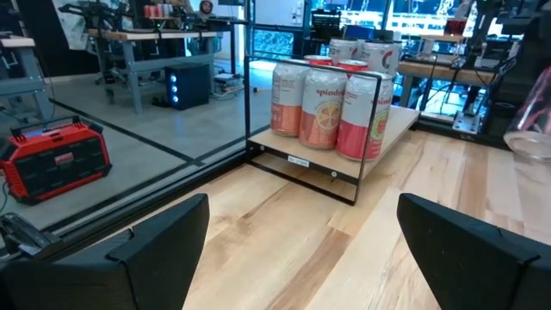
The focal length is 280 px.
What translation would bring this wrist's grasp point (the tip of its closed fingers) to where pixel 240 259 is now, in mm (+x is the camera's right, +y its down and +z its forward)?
(-48, 86, 174)

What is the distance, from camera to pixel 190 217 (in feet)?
0.290

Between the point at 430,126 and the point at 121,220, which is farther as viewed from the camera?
the point at 430,126

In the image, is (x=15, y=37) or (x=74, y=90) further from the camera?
(x=74, y=90)

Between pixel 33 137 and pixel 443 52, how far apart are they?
2674 millimetres

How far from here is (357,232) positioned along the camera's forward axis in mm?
329

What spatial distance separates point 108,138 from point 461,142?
259.7 cm

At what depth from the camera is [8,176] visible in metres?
1.491

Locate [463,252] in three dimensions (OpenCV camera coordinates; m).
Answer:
(0.050, 0.026, 0.074)

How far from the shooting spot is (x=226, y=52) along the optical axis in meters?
4.076

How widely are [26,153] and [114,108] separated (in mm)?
1763

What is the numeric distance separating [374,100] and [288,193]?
0.169 m

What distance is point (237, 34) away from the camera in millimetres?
3908

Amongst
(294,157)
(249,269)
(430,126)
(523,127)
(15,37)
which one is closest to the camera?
(249,269)

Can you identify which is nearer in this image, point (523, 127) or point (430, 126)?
point (523, 127)

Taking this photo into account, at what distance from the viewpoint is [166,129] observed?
2622mm

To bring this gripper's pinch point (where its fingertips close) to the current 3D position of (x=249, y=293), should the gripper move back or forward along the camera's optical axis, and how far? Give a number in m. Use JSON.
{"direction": "forward", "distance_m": 0.139}

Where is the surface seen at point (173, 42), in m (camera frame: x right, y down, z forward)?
(-1.158, -1.261, 3.069)

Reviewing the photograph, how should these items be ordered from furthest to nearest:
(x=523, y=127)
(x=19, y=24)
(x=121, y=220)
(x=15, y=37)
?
(x=19, y=24)
(x=15, y=37)
(x=523, y=127)
(x=121, y=220)

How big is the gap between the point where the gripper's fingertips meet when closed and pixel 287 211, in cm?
25.5

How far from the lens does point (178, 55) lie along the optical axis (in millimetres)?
3160

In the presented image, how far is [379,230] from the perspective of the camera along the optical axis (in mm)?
333

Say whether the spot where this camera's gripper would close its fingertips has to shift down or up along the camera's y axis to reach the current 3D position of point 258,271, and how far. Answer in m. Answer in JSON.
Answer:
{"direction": "down", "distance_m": 0.093}

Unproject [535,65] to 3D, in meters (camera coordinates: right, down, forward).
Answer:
(0.492, -0.175, 0.527)

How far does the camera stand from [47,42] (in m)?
3.591

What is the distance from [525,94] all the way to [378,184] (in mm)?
394

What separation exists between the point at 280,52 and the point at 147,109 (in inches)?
70.59
